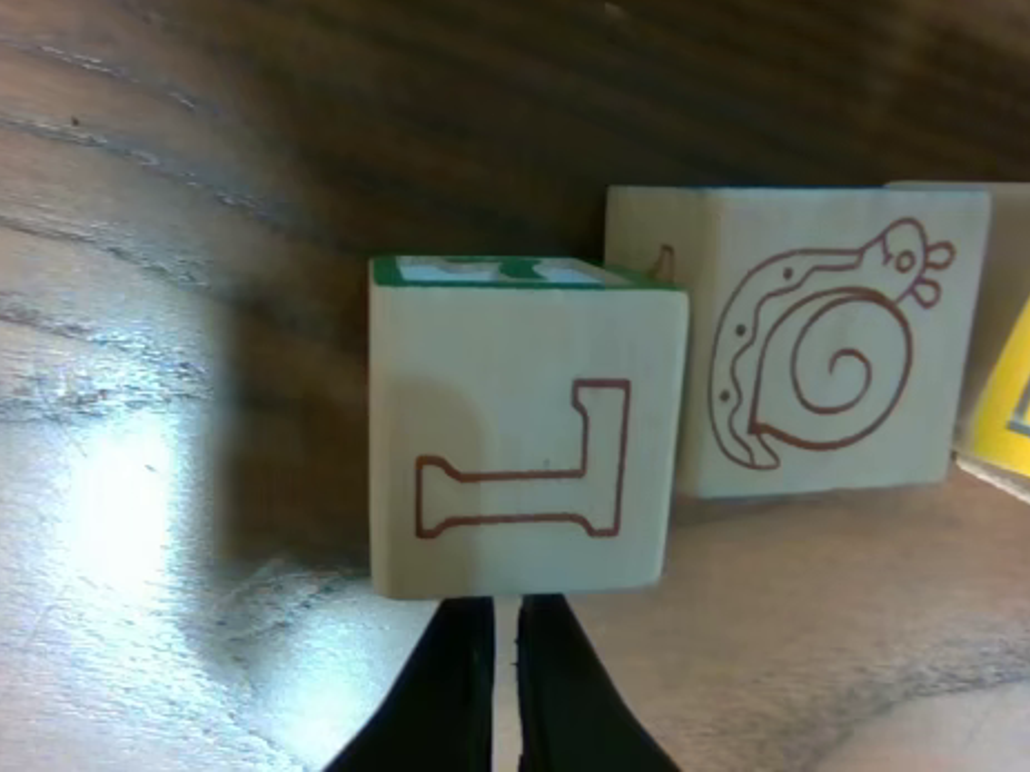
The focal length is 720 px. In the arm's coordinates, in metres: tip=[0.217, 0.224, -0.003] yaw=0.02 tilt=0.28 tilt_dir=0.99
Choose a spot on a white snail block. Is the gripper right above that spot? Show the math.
White snail block: pixel (826, 274)
Where the gripper would land: (479, 595)
Offset right in the picture ~ 0.028 m
Offset up in the picture ~ 0.048 m
Picture right, in the arm's axes = (cos(yaw), sin(yaw)) = (cos(0.02), sin(0.02)) = (1.000, 0.020)
Picture up, in the arm's axes = (-sin(yaw), cos(yaw)) = (-0.020, 1.000)
Move = offset right * picture right + offset up * picture up = 0.028 * (1.000, 0.020) + 0.048 * (-0.020, 1.000) = (0.027, 0.049) m
New position = tip + move = (0.217, 0.224) + (0.027, 0.049) = (0.244, 0.273) m
Length of the move = sqrt(0.027**2 + 0.049**2) = 0.056 m
Lined up (within 0.02 m)? 0.056 >= 0.02, so no
